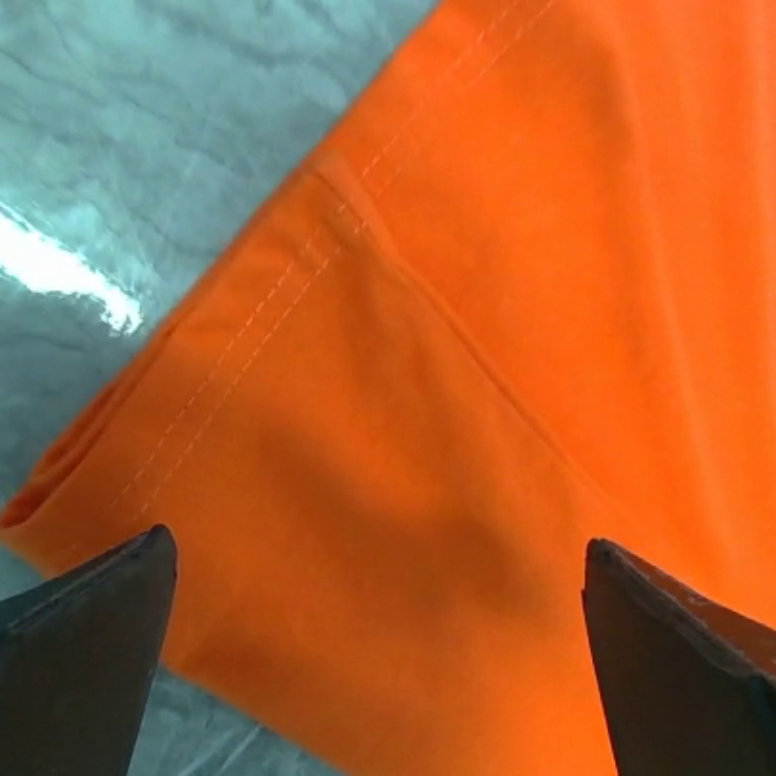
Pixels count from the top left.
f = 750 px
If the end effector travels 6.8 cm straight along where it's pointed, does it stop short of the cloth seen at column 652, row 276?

yes

